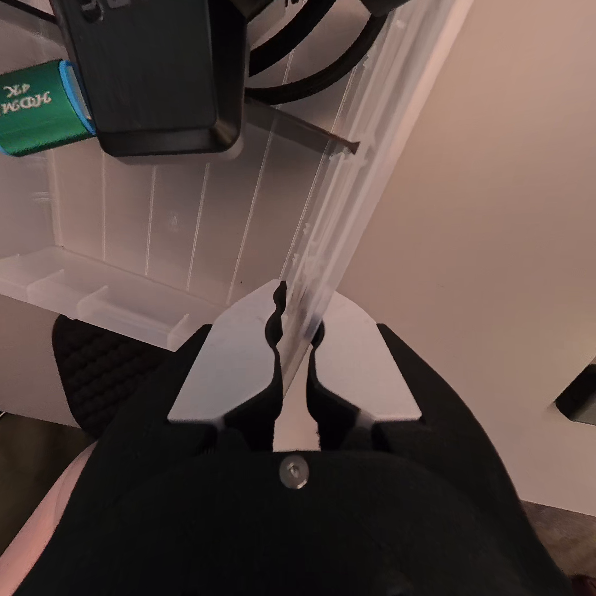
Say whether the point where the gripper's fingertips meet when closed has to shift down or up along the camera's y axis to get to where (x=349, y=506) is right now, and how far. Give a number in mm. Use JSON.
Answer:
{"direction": "down", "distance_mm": 45}

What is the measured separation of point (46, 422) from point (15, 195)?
292 millimetres

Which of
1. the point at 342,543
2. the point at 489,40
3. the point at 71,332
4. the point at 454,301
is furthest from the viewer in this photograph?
the point at 71,332

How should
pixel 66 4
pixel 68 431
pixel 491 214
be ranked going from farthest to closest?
1. pixel 68 431
2. pixel 491 214
3. pixel 66 4

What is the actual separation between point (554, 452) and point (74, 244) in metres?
0.52

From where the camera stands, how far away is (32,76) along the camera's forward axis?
86 mm

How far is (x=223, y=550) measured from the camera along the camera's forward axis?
41mm

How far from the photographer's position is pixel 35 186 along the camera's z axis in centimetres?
18.1

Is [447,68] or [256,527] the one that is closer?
[256,527]

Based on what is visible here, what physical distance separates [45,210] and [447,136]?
0.28 m

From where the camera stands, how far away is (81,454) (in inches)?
9.73

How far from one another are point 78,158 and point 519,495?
58.5 centimetres

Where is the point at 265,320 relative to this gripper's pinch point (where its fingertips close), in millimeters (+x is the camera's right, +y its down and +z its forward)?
(-11, 16, -48)

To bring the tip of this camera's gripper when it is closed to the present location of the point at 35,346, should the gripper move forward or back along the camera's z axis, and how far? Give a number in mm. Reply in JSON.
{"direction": "forward", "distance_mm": 108}

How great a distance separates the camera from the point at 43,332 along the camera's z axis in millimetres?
243

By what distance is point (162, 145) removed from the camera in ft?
0.25

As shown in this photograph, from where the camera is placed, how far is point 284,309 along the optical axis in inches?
5.14

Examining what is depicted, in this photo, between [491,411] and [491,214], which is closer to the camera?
[491,214]

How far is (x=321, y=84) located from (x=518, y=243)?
0.16m

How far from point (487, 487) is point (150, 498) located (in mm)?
66

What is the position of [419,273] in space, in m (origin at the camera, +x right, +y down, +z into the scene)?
(0.089, -0.018, 0.183)

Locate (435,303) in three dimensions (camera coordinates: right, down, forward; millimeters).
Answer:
(106, 4, 193)

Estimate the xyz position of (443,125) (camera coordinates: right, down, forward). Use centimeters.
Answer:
(8.4, -9.9, 14.4)

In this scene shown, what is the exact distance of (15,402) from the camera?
0.978 ft

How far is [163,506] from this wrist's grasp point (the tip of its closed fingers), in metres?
0.11

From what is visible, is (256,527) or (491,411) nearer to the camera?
(256,527)

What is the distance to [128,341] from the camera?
0.22 meters
